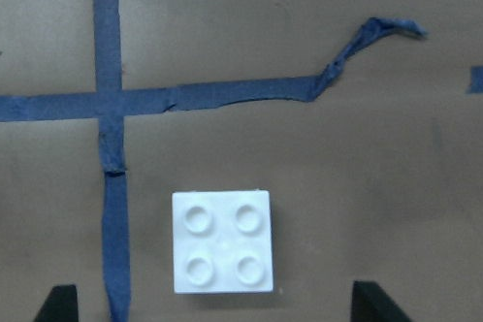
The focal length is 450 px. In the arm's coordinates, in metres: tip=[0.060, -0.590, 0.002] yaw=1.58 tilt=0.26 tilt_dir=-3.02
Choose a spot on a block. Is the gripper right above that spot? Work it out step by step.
Block: at (220, 228)
Going straight down, the gripper lands at: (212, 295)
Gap right in the image ≈ 0.002 m
Gap up in the image ≈ 0.025 m
Image right, in the arm's axes = (cos(yaw), sin(yaw)) = (cos(1.58), sin(1.58)) = (-0.009, 1.000)
Image up, in the arm's axes = (-sin(yaw), cos(yaw)) = (-1.000, -0.009)
Move = gap right * image right + gap up * image up = 0.002 * (-0.009, 1.000) + 0.025 * (-1.000, -0.009) = (-0.025, 0.002) m
Goal = tip + move = (0.060, -0.590) + (-0.025, 0.002) = (0.035, -0.588) m
Length of the move = sqrt((-0.025)^2 + 0.002^2) = 0.025 m
Lined up (within 0.02 m)? 0.025 >= 0.02, so no
